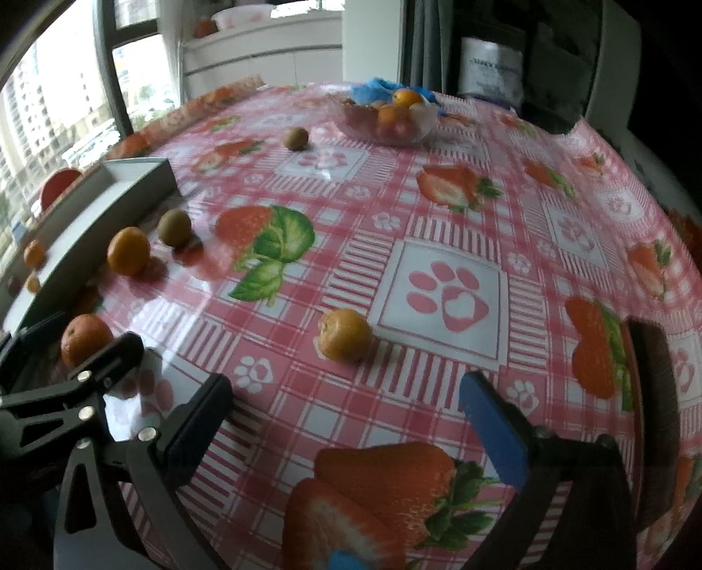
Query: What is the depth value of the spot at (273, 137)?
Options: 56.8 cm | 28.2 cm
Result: 28.2 cm
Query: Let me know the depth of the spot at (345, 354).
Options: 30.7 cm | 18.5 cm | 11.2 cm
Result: 11.2 cm
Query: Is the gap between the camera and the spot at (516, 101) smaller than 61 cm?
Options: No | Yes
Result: No
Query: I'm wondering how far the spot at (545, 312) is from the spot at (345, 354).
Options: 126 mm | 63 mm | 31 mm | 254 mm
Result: 126 mm
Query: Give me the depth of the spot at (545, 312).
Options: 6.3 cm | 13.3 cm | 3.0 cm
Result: 13.3 cm
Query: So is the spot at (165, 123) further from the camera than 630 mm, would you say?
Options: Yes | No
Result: No
